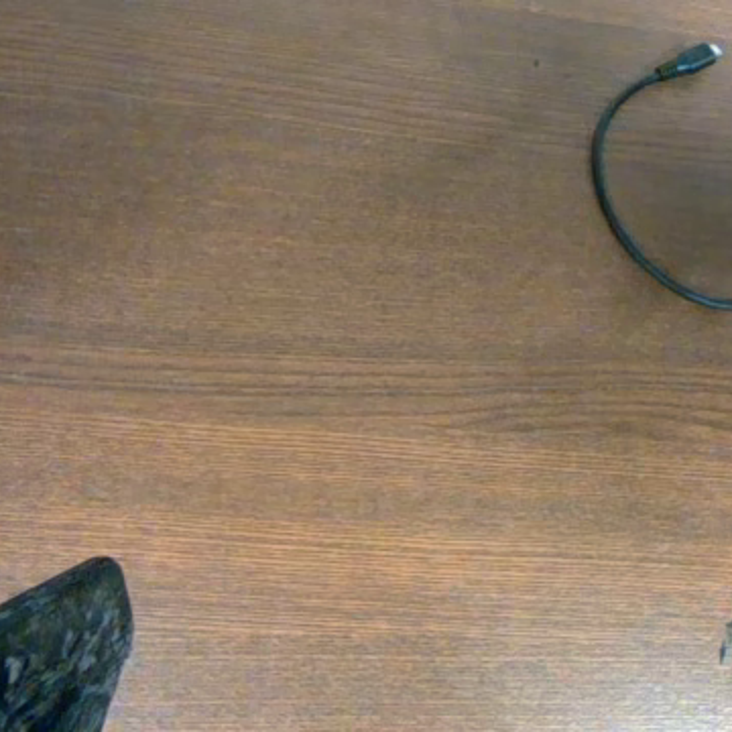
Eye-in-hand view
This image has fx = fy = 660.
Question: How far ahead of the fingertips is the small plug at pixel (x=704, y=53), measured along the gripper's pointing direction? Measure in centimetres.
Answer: 40.6 cm.

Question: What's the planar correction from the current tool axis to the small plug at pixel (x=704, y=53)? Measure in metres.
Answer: Right 0.165 m, then up 0.068 m.

